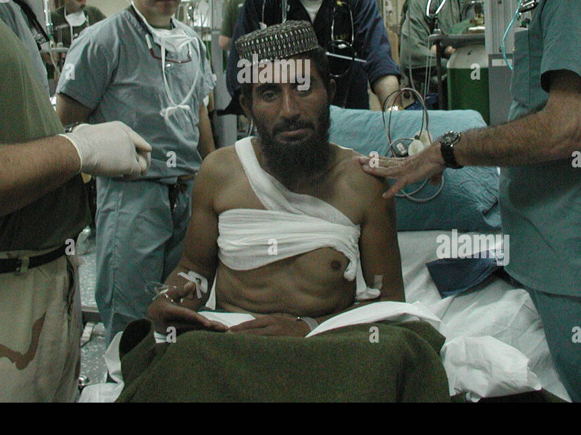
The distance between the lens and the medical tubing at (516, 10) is 208.6 cm.
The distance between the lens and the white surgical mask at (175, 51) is 231.6 cm.
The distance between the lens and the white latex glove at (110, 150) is 135.9 cm.
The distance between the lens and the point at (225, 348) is 139.8 cm.
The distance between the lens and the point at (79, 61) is 217.2 cm.
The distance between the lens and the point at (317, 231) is 171.9 cm.
